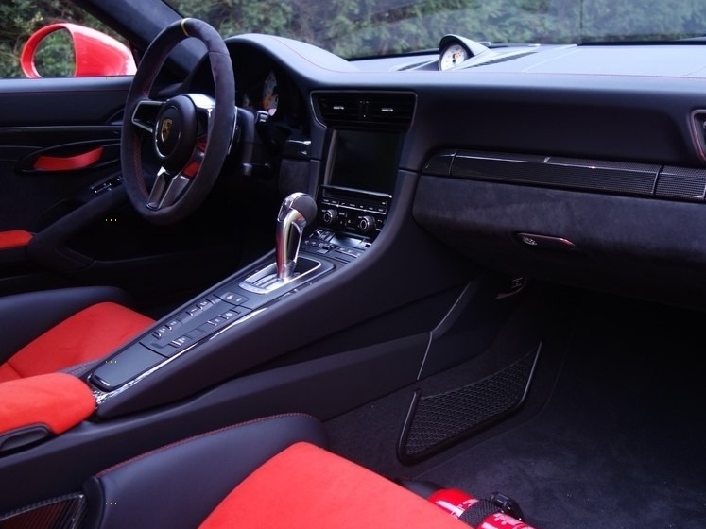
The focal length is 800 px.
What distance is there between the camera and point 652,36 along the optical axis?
208 cm

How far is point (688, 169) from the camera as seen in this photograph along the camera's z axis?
1540mm

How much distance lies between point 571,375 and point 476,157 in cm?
84

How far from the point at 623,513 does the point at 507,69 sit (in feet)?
3.80

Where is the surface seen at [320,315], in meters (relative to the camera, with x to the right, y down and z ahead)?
(-0.07, 0.12, 1.88)

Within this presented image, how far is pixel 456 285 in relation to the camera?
216 centimetres

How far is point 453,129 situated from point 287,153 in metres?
0.59

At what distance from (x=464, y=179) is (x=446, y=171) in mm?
58

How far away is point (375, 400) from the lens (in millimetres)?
1986

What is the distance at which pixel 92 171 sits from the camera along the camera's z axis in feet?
8.94

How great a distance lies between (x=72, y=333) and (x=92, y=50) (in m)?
1.07

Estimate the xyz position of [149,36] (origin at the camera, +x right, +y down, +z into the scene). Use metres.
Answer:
(-0.64, -0.72, 2.54)

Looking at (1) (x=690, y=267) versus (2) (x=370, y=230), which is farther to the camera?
(2) (x=370, y=230)

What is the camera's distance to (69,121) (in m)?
2.63

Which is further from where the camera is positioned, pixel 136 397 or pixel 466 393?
pixel 466 393

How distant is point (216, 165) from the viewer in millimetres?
1955

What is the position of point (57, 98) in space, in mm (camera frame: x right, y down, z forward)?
(-938, -528, 2586)

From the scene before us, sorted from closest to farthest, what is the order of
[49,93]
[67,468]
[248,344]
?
[67,468] < [248,344] < [49,93]

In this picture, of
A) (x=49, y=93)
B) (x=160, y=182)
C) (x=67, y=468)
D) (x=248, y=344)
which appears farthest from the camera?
(x=49, y=93)

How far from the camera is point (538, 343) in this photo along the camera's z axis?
7.71ft

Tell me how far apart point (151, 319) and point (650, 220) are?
146 centimetres

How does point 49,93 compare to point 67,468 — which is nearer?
point 67,468

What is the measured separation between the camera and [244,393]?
5.70ft
